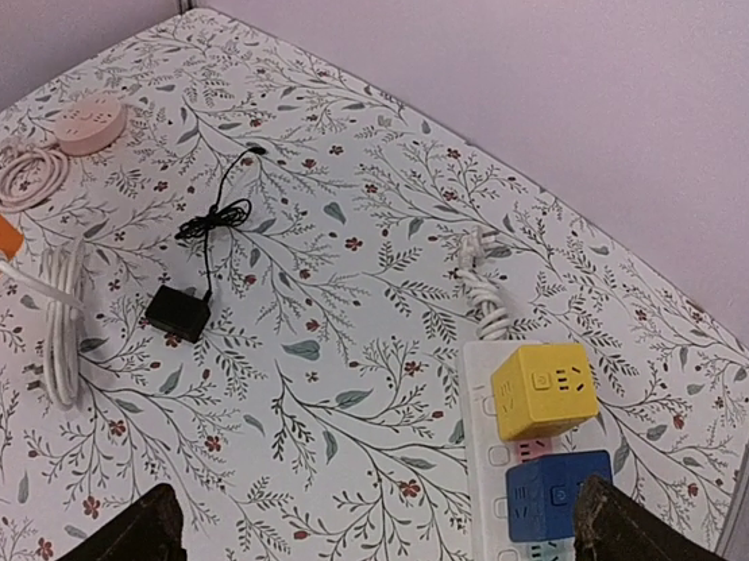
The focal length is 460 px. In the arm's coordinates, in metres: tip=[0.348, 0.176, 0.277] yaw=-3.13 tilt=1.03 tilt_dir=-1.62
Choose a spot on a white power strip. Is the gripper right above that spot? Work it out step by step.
White power strip: pixel (481, 426)
Spot straight below the gripper: (342, 538)
Error right in the picture ≈ 0.108 m
Error up in the picture ≈ 0.084 m
Picture right, in the arm's axes = (cos(yaw), sin(yaw)) = (cos(-3.13), sin(-3.13)) = (-1.000, -0.012)
Picture up, in the arm's axes = (-sin(yaw), cos(yaw)) = (0.012, -1.000)
Move = error right · picture right + error up · picture up = 0.108 · (-1.000, -0.012) + 0.084 · (0.012, -1.000) = (-0.107, -0.085) m
Goal = tip + move = (0.348, 0.176) + (-0.107, -0.085) = (0.241, 0.091) m
Length of the move = √((-0.107)² + (-0.085)²) = 0.137 m
Lined up (within 0.02 m)? 0.137 ≥ 0.02, so no
